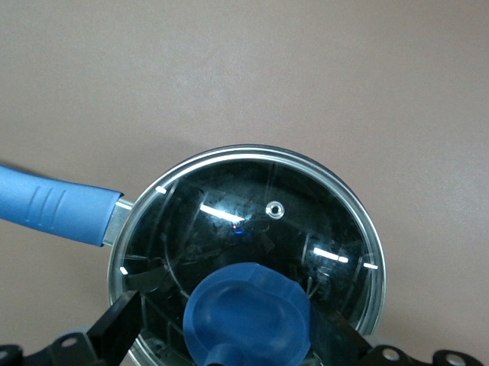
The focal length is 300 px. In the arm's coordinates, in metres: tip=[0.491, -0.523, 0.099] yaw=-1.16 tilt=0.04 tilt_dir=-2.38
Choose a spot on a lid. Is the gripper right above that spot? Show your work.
Lid: pixel (252, 210)
Going straight down, the gripper lands at: (228, 298)
Offset right in the picture ≈ 0.015 m
Offset up in the picture ≈ 0.046 m
Picture right, in the arm's axes = (cos(yaw), sin(yaw)) = (cos(-1.16), sin(-1.16)) = (0.399, -0.917)
Picture up, in the arm's axes = (-sin(yaw), cos(yaw)) = (0.917, 0.399)
Move = offset right × picture right + offset up × picture up = 0.015 × (0.399, -0.917) + 0.046 × (0.917, 0.399) = (0.048, 0.005) m
Target = tip + move = (0.491, -0.523) + (0.048, 0.005) = (0.539, -0.518) m
Distance to move = √(0.048² + 0.005²) = 0.048 m
Lined up (within 0.02 m)? 0.048 ≥ 0.02, so no
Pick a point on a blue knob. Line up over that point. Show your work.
Blue knob: pixel (248, 313)
Going straight down, the gripper lands at: (228, 298)
Offset right in the picture ≈ 0.010 m
Offset up in the picture ≈ 0.006 m (measured in the arm's xy plane; from this camera angle, the point appears below the landing spot)
Picture right, in the arm's axes = (cos(yaw), sin(yaw)) = (cos(-1.16), sin(-1.16)) = (0.399, -0.917)
Picture up, in the arm's axes = (-sin(yaw), cos(yaw)) = (0.917, 0.399)
Move = offset right × picture right + offset up × picture up = 0.010 × (0.399, -0.917) + 0.006 × (0.917, 0.399) = (0.009, -0.007) m
Target = tip + move = (0.491, -0.523) + (0.009, -0.007) = (0.500, -0.530) m
Distance to move = √(0.009² + (-0.007)²) = 0.011 m
Already lined up (within 0.02 m)? 0.011 < 0.02, so yes
